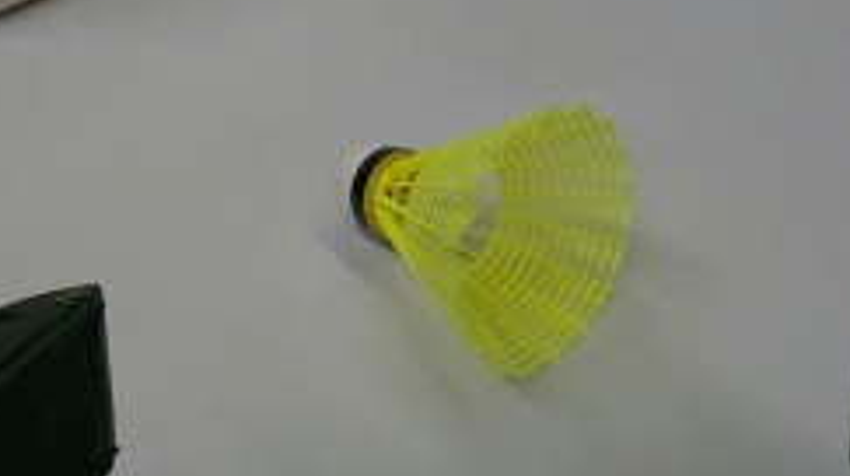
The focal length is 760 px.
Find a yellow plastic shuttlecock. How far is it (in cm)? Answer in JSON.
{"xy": [501, 208], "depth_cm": 22.1}
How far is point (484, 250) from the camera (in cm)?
21.4
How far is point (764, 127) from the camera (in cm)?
23.7
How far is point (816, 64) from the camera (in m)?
0.257
